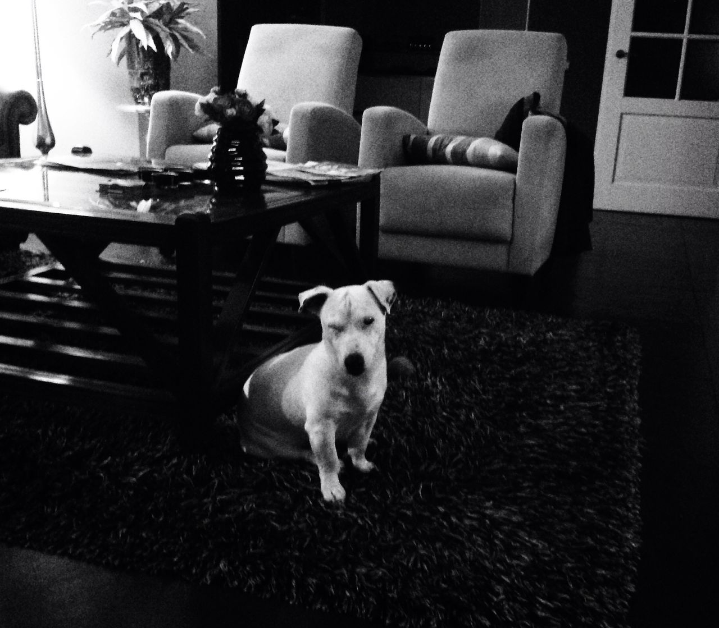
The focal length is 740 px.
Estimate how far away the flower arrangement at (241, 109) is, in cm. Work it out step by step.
Opposite edges: (198, 99), (278, 122)
True size: about 19.0 cm
Size in pixels = sqrt((278 - 198)^2 + (122 - 99)^2) = 83 px
Depth = focal length * true size / size in pixels = 740 * 19.0 / 83 = 169.4 cm
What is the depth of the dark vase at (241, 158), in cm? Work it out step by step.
Opposite edges: (237, 121), (237, 196)
True size: about 17.6 cm
Size in pixels = 196 - 121 = 75 px
Depth = focal length * true size / size in pixels = 740 * 17.6 / 75 = 173.7 cm
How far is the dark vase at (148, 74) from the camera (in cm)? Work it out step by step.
Opposite edges: (136, 39), (136, 104)
True size: about 37.5 cm
Size in pixels = 104 - 39 = 65 px
Depth = focal length * true size / size in pixels = 740 * 37.5 / 65 = 426.9 cm
